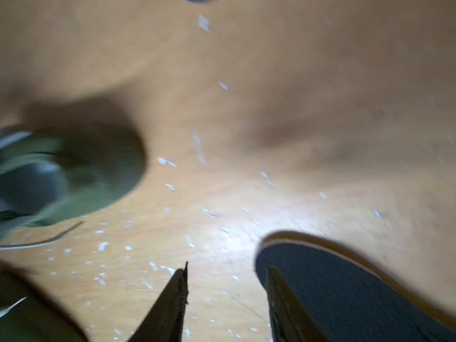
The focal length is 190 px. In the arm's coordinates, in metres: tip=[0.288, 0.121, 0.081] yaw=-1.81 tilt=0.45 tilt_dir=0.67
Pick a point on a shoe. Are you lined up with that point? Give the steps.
Shoe: pixel (355, 304)
Spot straight below the gripper: (251, 219)
Gap right in the image ≈ 0.079 m
Gap up in the image ≈ -0.048 m
Image right, in the arm's axes = (cos(yaw), sin(yaw)) = (cos(-1.81), sin(-1.81)) = (-0.237, -0.972)
Image up, in the arm's axes = (-sin(yaw), cos(yaw)) = (0.972, -0.237)
Move = gap right × image right + gap up × image up = 0.079 × (-0.237, -0.972) + (-0.048) × (0.972, -0.237) = (-0.065, -0.065) m
Target = tip + move = (0.288, 0.121) + (-0.065, -0.065) = (0.223, 0.056) m
Distance to move = √((-0.065)² + (-0.065)²) = 0.092 m
Lined up (within 0.02 m)? 0.092 ≥ 0.02, so no
